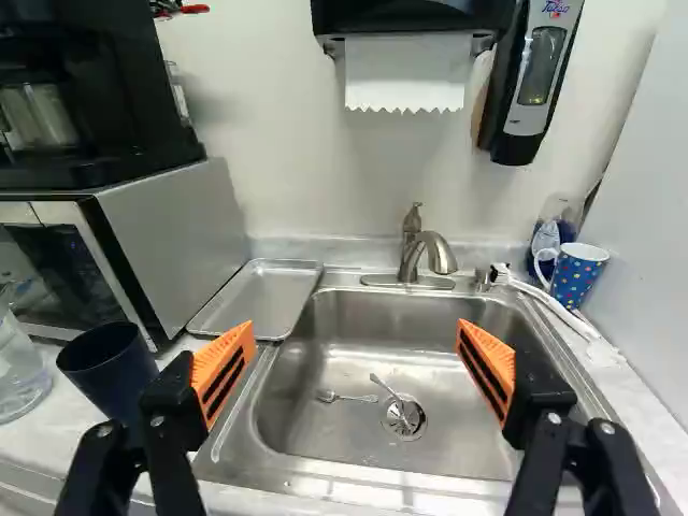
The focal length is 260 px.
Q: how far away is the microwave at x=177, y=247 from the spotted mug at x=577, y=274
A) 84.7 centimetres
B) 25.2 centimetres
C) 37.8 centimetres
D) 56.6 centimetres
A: A
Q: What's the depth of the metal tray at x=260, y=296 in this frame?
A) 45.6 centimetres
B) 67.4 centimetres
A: B
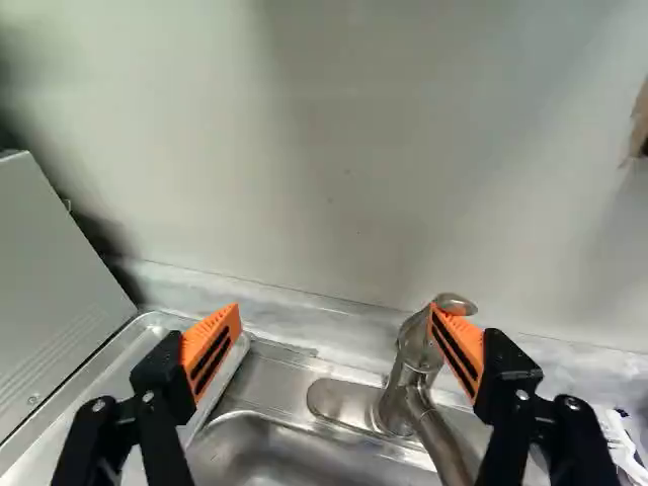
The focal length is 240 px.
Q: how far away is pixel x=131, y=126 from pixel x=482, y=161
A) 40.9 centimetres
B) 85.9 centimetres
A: A
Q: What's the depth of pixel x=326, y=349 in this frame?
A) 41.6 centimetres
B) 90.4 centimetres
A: A
